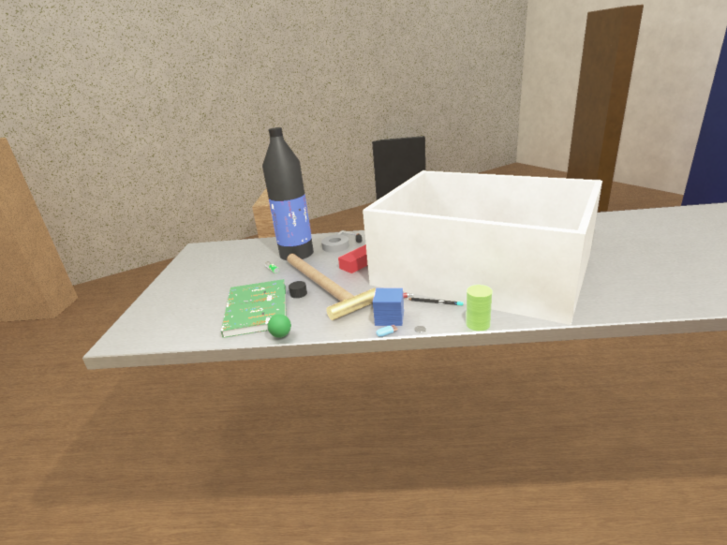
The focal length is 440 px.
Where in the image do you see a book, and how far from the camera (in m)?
[253,307], 0.876 m

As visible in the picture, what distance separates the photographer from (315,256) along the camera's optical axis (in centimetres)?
111.0

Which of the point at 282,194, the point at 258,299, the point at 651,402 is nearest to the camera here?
the point at 258,299

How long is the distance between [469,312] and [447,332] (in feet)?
0.175

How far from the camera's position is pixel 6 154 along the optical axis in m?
2.203

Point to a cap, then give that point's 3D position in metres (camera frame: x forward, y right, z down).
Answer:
(297, 289), at (0.916, -0.138, 0.036)

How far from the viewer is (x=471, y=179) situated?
103.3 cm

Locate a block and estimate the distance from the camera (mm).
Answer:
(388,306), 786 mm

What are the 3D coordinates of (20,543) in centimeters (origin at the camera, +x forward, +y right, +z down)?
(127.0, -99.7, 78.7)

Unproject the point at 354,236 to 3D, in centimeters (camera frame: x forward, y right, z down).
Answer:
(120.4, -2.5, -9.9)

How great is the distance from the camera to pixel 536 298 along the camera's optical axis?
77.0 centimetres

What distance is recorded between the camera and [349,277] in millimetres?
989

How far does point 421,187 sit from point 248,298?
0.490 meters

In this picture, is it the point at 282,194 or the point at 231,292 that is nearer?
the point at 231,292

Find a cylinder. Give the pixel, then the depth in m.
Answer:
(479, 307), 0.745 m

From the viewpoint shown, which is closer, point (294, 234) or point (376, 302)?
point (376, 302)

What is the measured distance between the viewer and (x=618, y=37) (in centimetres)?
228.6

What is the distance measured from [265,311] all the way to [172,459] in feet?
3.167

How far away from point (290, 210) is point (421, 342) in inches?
18.32

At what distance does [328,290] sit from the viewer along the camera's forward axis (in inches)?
36.08

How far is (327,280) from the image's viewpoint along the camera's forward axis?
3.056 feet
